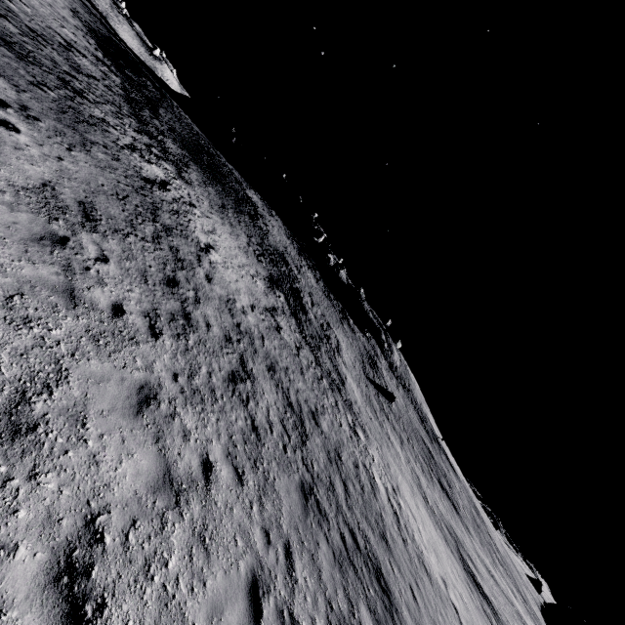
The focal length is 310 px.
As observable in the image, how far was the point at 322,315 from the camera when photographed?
37.5 metres

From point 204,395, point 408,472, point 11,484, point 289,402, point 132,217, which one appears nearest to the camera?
point 11,484

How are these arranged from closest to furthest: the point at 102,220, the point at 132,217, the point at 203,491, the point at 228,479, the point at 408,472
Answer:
the point at 203,491, the point at 228,479, the point at 102,220, the point at 132,217, the point at 408,472

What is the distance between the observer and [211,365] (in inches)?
376

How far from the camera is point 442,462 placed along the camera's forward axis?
51.3m

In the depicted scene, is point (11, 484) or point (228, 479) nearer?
point (11, 484)

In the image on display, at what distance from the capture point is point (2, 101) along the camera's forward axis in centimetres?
899

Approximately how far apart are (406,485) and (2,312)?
1022 inches

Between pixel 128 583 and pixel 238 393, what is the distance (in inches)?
243

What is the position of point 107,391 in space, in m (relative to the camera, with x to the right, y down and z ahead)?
(-3.60, 1.38, 5.50)

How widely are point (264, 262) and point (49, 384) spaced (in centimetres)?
2568

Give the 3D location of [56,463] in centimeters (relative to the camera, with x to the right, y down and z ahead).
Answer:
(-329, 194, 401)

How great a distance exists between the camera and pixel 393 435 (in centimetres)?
3231

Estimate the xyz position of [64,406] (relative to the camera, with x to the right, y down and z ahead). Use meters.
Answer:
(-3.65, 1.39, 4.61)

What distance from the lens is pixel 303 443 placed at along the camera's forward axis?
11.9 m

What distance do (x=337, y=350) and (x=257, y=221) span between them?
18.5 m

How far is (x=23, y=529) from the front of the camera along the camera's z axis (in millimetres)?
3316

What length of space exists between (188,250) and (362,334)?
147ft

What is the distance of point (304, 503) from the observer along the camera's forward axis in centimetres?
898

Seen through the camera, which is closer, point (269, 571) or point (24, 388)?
point (24, 388)

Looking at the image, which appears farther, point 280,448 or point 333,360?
point 333,360

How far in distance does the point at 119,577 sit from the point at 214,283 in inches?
491

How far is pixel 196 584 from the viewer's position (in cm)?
461
